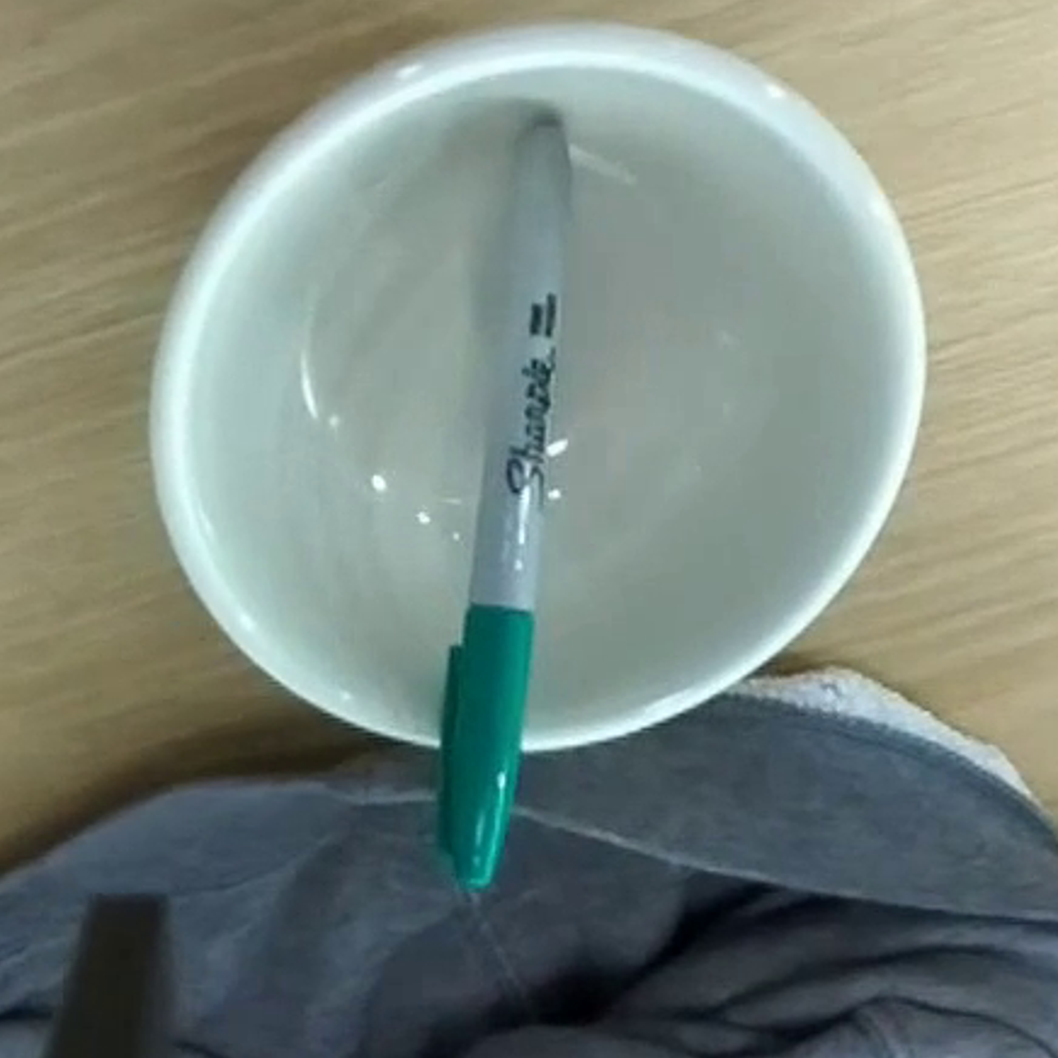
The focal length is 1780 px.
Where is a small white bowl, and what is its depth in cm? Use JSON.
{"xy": [685, 418], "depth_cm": 35.5}
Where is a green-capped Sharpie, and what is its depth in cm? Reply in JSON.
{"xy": [513, 518], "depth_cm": 32.6}
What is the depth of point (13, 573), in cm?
38.0
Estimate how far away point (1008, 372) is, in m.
0.369
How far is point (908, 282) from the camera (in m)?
0.301
